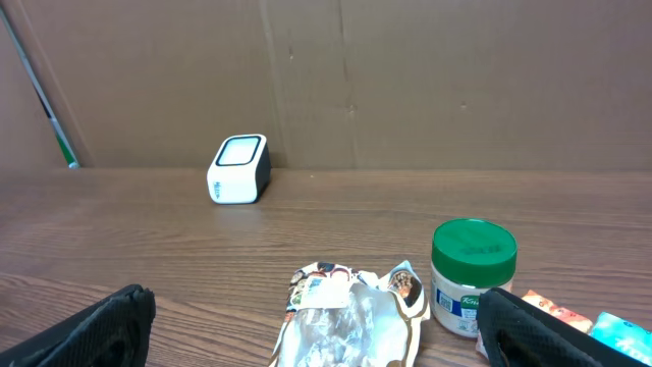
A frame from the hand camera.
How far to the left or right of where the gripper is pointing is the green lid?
12.3 centimeters right.
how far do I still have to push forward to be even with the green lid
~15.3 centimeters.
